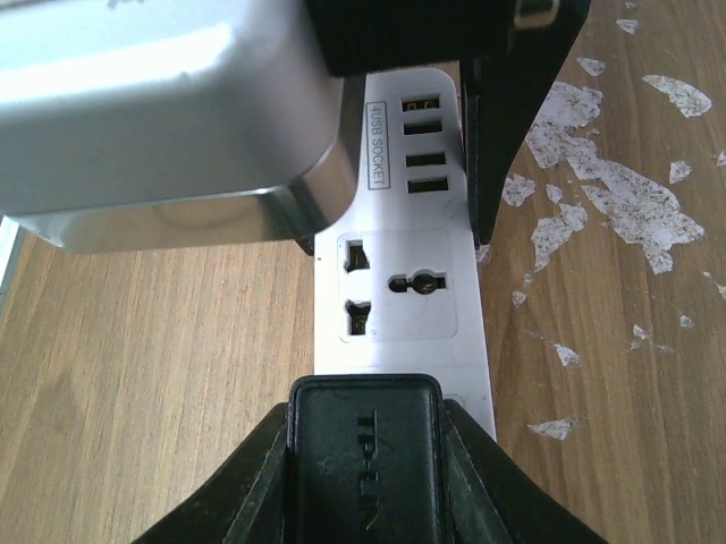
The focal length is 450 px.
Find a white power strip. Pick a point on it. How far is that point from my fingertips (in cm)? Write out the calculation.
Where the fingertips would meet: at (367, 426), depth ≈ 9.6 cm
White power strip: at (402, 244), depth ≈ 13.5 cm
Forward = object depth − fingertip depth = 13.5 − 9.6 = 3.9 cm
Right of the fingertips ≈ 1.1 cm
Down from the fingertips ≈ -4.2 cm
Distance = √(forward² + right² + down²) = √(3.9² + 1.1² + (-4.2)²) = 5.8 cm
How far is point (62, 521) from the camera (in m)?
0.148
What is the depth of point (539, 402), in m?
0.146
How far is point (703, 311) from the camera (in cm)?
15.0
